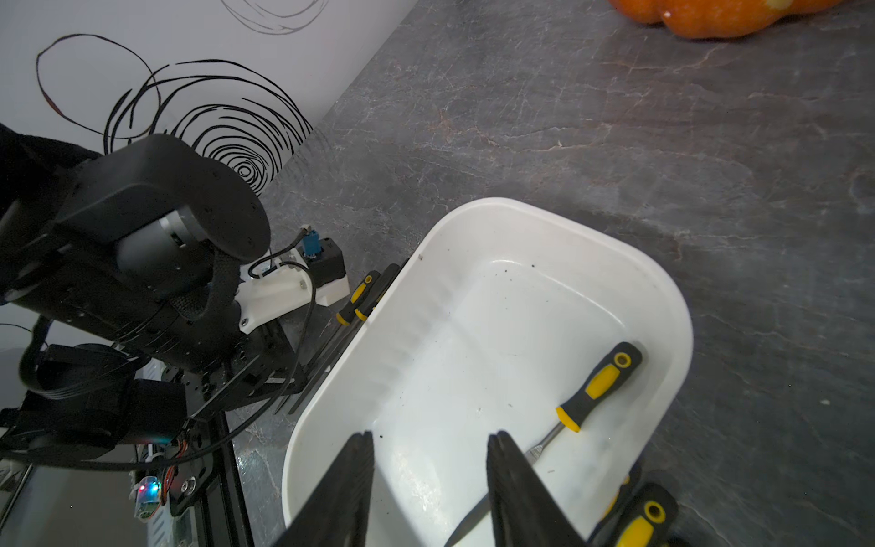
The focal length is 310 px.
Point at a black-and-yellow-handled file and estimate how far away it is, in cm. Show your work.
Location: (621, 361)
Edges: (563, 424), (635, 347)
Size in pixels = √((635 − 563)² + (424 − 347)²) = 105 px
Actual size ≈ 6.2 cm
Depth = focal length × actual size ÷ size in pixels = 310 × 6.2 ÷ 105 = 18.3 cm
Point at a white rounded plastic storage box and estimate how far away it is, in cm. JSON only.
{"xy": [517, 293], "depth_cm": 24.3}
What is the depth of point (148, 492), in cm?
33.0
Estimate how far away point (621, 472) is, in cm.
12.9
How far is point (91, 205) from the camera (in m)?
0.137
